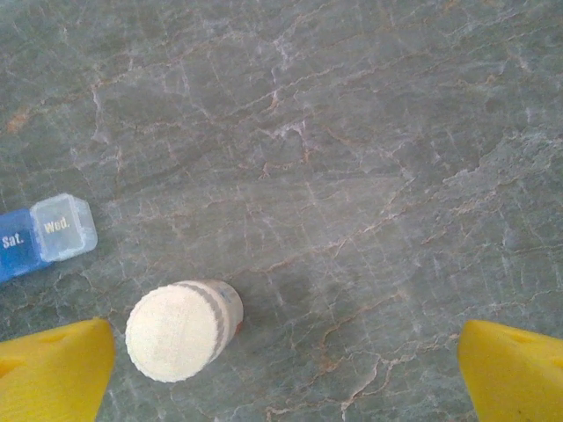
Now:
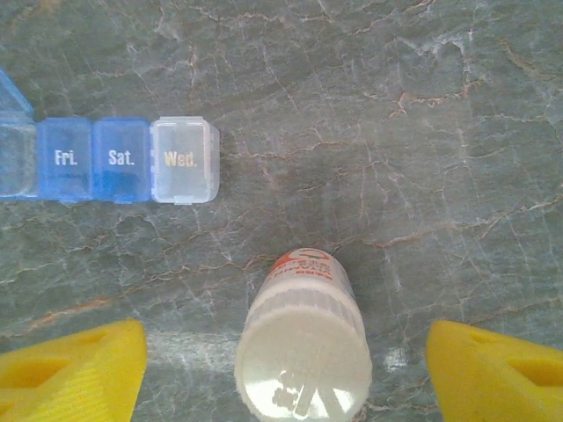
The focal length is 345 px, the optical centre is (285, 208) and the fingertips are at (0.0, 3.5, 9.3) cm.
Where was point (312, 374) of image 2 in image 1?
[177, 333]
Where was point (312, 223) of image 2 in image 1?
[211, 261]
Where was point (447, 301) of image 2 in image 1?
[319, 309]
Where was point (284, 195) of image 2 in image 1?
[188, 242]
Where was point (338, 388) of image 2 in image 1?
[195, 339]
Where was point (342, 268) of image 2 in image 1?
[235, 292]
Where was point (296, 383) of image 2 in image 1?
[167, 342]
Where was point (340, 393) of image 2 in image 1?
[198, 343]
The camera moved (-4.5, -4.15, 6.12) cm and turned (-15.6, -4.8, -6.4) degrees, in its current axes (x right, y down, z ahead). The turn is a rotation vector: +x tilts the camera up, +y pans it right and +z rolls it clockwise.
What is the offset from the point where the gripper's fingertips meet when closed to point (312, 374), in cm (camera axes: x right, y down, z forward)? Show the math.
In image 1: (177, 333)
Lens distortion: small
With the camera's turn undone = (177, 333) rotated by (15.6, 4.8, 6.4) degrees = (206, 223)
Shift in y = 223 - 374 = -151 px
Pixels from centre = 223 - 208 = 15 px
Depth = (focal length * move down - pixels from centre * move ahead) / shift = (345 * (-4.15) - 15 * 6.12) / (-151) = (-1431.75 - 91.8) / (-151) = -1523.55 / (-151) = 10.1 cm
Right of the camera = (x - centre x) * depth / focal length = (312 - 285) * 10.1 / 345 = 0.8 cm
Down from the camera = (y - centre y) * depth / focal length = (374 - 208) * 10.1 / 345 = 4.9 cm
From the fingertips = (right, down, depth) - fingertips = (0.8, 4.9, 10.1) - (0.0, 3.5, 9.3) = (0.8, 1.4, 0.8) cm
Between the fingers? maybe
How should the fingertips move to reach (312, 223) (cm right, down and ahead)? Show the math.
In image 1: (211, 261)
Lens distortion: small
With the camera's turn undone = (211, 261) rotated by (15.6, 4.8, 6.4) degrees = (241, 160)
Shift in x = 241 - 312 = -71 px
Pixels from centre = 241 - 285 = -44 px
Depth = (focal length * move right - pixels from centre * move ahead) / shift = (345 * (-4.5) - (-44) * 6.12) / (-71) = (-1552.5 - (-269.28)) / (-71) = -1283.22 / (-71) = 18.1 cm
Right of the camera = (x - centre x) * depth / focal length = (312 - 285) * 18.1 / 345 = 1.4 cm
Down from the camera = (y - centre y) * depth / focal length = (223 - 208) * 18.1 / 345 = 0.8 cm
From the fingertips = (right, down, depth) - fingertips = (1.4, 0.8, 18.1) - (0.0, 3.5, 9.3) = (1.4, -2.7, 8.8) cm
Between the fingers? no
